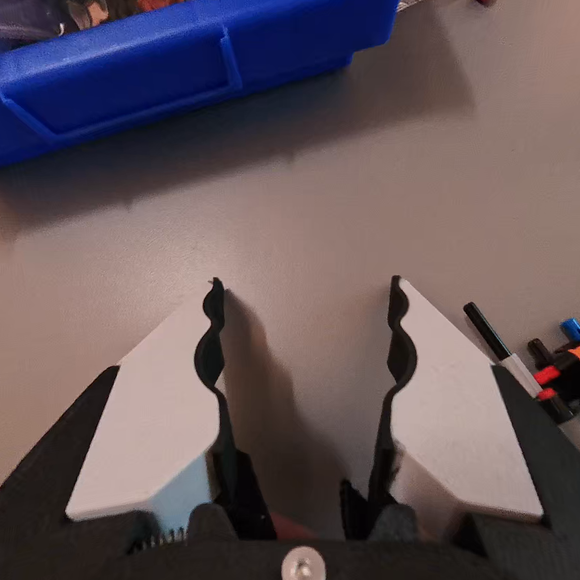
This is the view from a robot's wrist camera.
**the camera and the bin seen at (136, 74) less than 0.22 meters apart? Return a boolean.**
True

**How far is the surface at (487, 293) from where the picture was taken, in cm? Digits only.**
14.6

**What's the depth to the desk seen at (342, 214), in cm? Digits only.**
16.2

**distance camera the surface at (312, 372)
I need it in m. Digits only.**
0.144

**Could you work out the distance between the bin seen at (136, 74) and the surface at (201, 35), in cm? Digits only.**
2.7

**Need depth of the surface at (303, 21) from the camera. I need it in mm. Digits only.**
135

